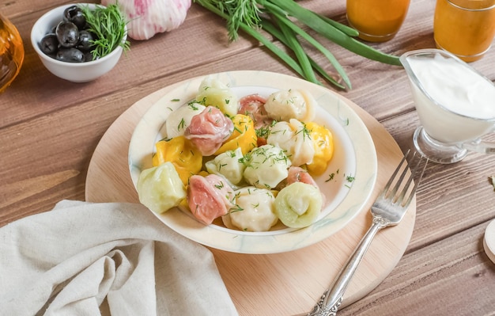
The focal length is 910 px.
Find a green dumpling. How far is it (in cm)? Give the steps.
Position in the image: (160, 188)
Opposite edges: (160, 213), (162, 163)
Apparent size = sqrt((162 - 160)^2 + (213 - 163)^2) = 50 px
Physical size: about 4.0 cm
Distance = focal length * physical size / apparent size = 910 * 4.0 / 50 = 72.8 cm
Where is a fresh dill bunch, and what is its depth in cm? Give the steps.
Position in the image: (106, 28)
Opposite edges: (100, 5), (111, 51)
Apparent size = sqrt((111 - 100)^2 + (51 - 5)^2) = 47 px
Physical size: about 4.7 cm
Distance = focal length * physical size / apparent size = 910 * 4.7 / 47 = 91.0 cm
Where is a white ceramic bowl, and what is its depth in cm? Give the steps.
Position in the image: (327, 182)
Opposite edges: (130, 146), (375, 177)
Apparent size = sqrt((375 - 130)^2 + (177 - 146)^2) = 247 px
Physical size: about 21.1 cm
Distance = focal length * physical size / apparent size = 910 * 21.1 / 247 = 77.7 cm
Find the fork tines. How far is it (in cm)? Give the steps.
Position in the image: (402, 172)
Opposite edges: (393, 202), (419, 154)
Apparent size = sqrt((419 - 393)^2 + (202 - 154)^2) = 55 px
Physical size: about 5.0 cm
Distance = focal length * physical size / apparent size = 910 * 5.0 / 55 = 82.7 cm
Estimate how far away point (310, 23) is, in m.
0.962
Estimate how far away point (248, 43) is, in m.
0.978
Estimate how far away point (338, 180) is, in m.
0.779
